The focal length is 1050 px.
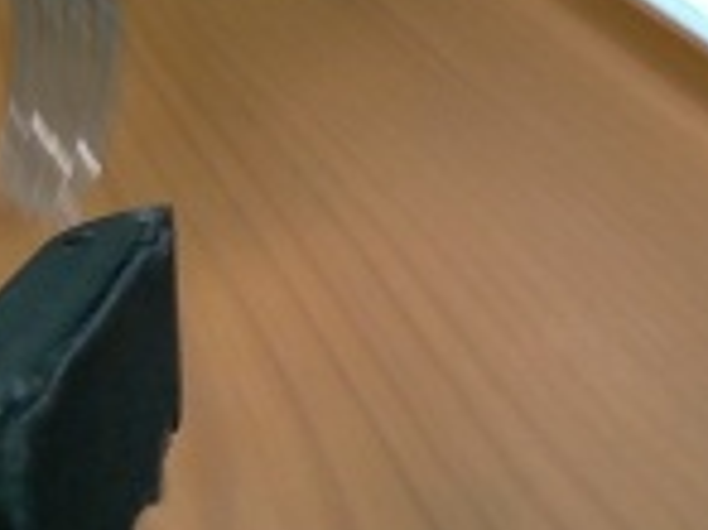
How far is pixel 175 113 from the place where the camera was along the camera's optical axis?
9.82 inches

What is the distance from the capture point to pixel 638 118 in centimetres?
22.5

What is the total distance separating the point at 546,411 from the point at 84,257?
11.5 cm

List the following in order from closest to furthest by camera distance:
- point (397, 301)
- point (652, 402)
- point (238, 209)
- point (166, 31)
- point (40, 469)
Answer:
point (40, 469) → point (652, 402) → point (397, 301) → point (238, 209) → point (166, 31)

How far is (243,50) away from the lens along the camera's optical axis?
10.23 inches

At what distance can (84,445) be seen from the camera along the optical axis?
0.08 m

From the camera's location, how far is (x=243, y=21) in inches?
10.51

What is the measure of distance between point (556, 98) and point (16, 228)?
0.405 ft

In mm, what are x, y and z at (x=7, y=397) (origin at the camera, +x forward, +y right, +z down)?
(69, -22, 8)

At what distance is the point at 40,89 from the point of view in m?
0.26

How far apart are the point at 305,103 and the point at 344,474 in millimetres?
95

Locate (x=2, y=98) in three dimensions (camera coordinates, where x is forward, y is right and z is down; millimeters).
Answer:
(263, -87, -42)

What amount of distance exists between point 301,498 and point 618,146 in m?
0.10

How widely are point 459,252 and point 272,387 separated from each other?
4.6 centimetres

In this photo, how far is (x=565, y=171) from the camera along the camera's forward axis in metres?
0.22

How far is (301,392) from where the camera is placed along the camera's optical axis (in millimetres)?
197

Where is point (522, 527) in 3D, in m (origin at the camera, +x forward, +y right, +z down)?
(0.174, 0.028, 0.043)

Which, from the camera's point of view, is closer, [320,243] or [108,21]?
[320,243]

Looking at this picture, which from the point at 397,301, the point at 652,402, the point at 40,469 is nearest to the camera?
the point at 40,469

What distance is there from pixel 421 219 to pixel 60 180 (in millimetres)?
85

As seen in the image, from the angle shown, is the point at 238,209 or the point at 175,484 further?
the point at 238,209

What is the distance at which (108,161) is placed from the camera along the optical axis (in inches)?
9.57
